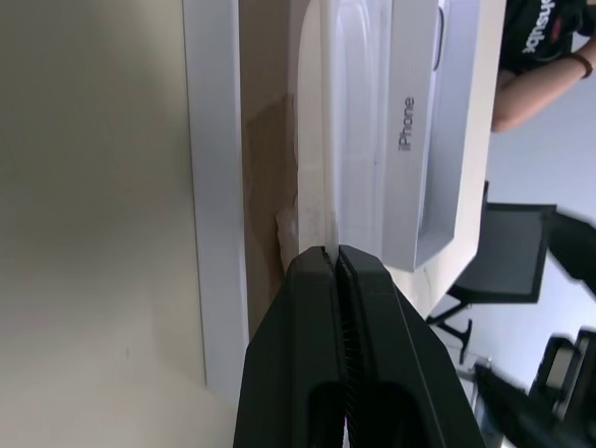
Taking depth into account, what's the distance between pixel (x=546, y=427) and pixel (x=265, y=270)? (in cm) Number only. 11.9
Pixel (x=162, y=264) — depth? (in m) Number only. 0.115
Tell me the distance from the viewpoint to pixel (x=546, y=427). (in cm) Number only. 14.7
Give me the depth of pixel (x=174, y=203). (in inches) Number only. 4.5
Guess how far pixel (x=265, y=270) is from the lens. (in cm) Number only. 15.0
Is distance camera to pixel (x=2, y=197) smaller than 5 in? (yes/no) yes
